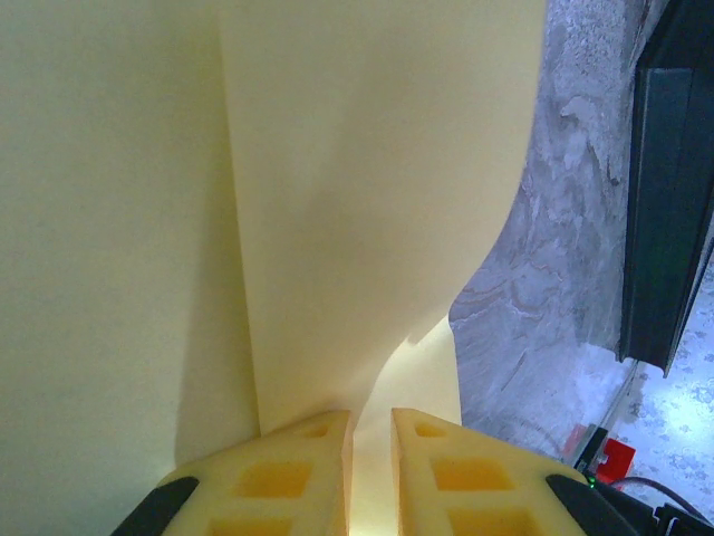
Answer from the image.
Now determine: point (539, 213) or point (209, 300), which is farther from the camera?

point (539, 213)

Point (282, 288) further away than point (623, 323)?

no

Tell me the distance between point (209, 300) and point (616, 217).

10.4 inches

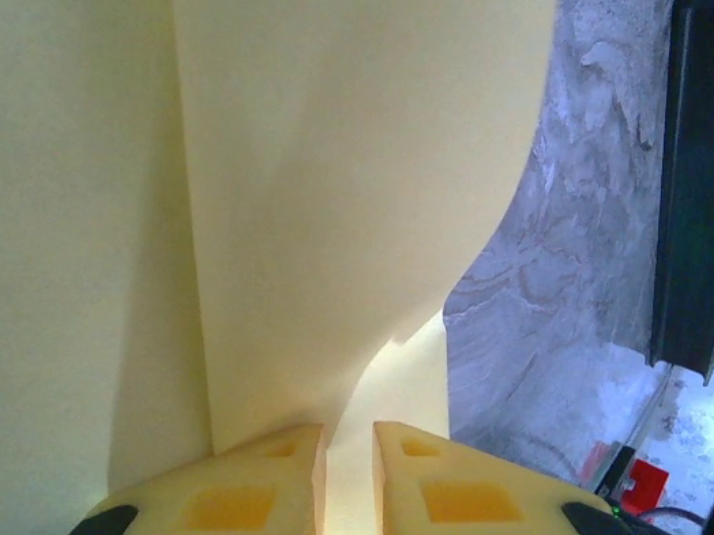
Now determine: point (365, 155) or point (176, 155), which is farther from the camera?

point (365, 155)

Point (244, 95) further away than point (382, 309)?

no

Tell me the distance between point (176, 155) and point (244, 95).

0.4 inches

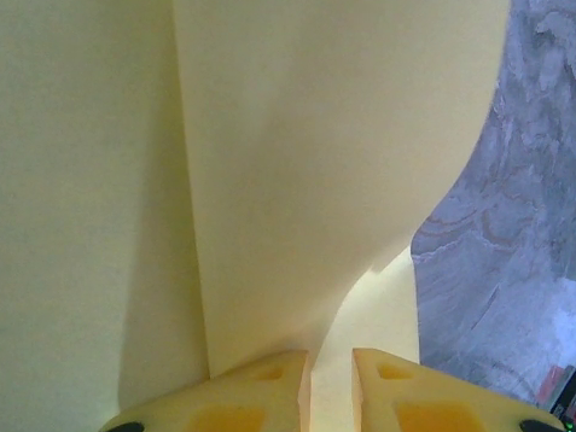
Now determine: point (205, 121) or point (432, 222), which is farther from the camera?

point (432, 222)

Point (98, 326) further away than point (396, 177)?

no

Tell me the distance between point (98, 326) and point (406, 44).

2.9 inches

